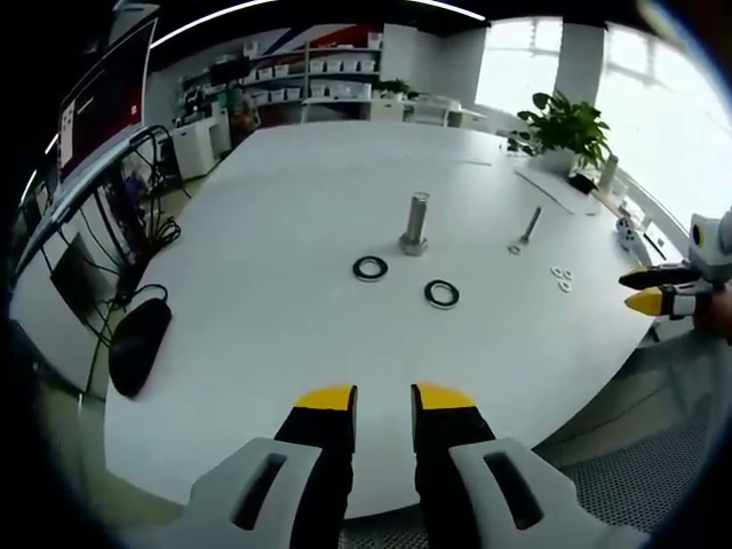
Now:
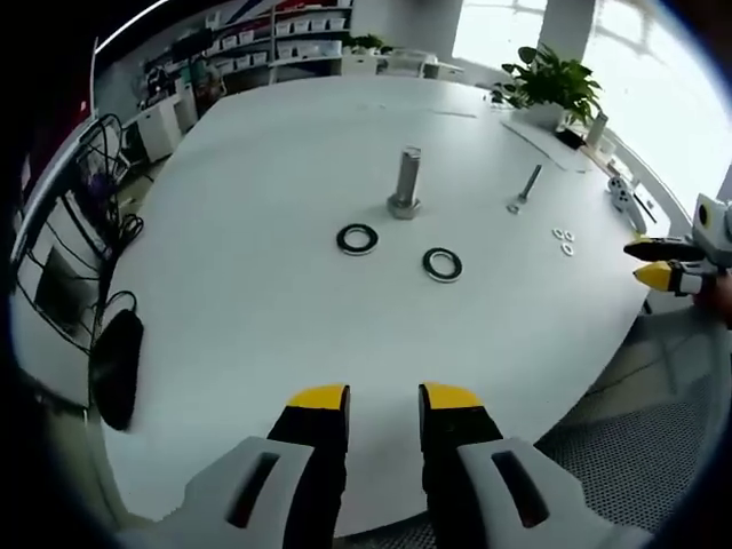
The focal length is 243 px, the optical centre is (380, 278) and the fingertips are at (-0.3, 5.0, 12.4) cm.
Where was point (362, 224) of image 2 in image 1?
[375, 256]
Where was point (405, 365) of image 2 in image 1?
[403, 377]
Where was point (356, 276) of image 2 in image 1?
[366, 300]
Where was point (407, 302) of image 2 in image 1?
[409, 323]
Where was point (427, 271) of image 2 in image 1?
[428, 299]
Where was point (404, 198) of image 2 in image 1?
[413, 237]
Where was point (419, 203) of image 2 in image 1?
[426, 241]
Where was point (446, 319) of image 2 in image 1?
[442, 340]
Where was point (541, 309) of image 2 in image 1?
[534, 337]
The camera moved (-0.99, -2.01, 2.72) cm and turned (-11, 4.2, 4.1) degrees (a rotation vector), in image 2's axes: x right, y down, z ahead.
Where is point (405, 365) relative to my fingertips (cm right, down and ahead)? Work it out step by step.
Match in image 1: (403, 377)
Lens distortion: small
With the camera's turn undone = (403, 377) rotated by (11, -4.2, -4.1) degrees = (389, 325)
Shift in y = 325 - 365 = -40 px
Pixels from centre = 325 - 278 = 47 px
Depth = (focal length * move down - pixels from centre * move ahead) / shift = (243 * (-2.01) - 47 * 2.72) / (-40) = (-488.43 - 127.84) / (-40) = -616.27 / (-40) = 15.4 cm
Right of the camera: about 1.7 cm
Down from the camera: about 5.8 cm
From the fingertips = (right, down, depth) - fingertips = (1.7, 5.8, 15.4) - (-0.3, 5.0, 12.4) = (2.0, 0.8, 3.0) cm
Between the fingers? no
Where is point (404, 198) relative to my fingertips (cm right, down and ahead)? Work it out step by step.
Match in image 1: (413, 237)
Lens distortion: too large to triangulate
Estimated depth: about 21.8 cm
Right of the camera: about 2.3 cm
Down from the camera: about -7.5 cm
From the fingertips = (right, down, depth) - fingertips = (2.3, -7.5, 21.8) - (-0.3, 5.0, 12.4) = (2.6, -12.5, 9.4) cm
Between the fingers? no
